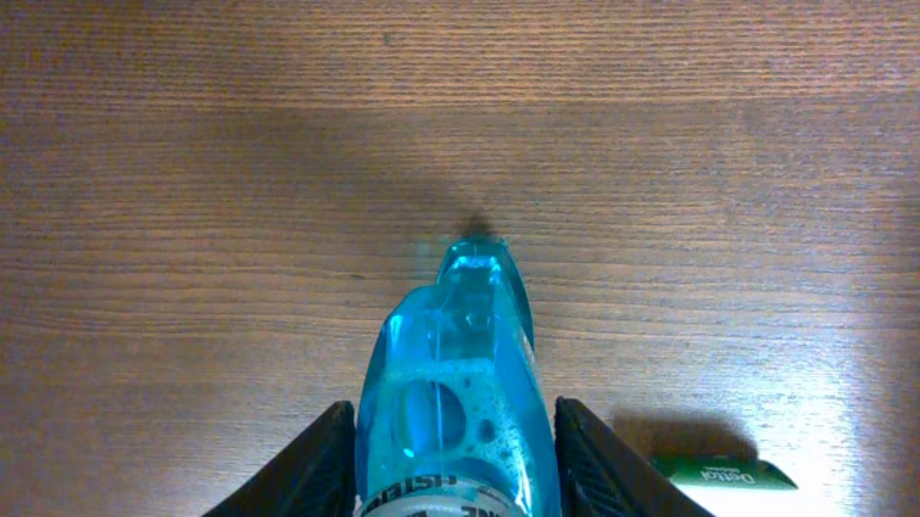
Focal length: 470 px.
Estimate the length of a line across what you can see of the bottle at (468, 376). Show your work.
Real size ≈ 3.2 cm
Edges: (367, 376), (538, 376)
Size in the image = 538 − 367 = 171 px
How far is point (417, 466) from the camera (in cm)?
7.3
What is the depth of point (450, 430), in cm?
7.6
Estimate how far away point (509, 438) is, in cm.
7.7
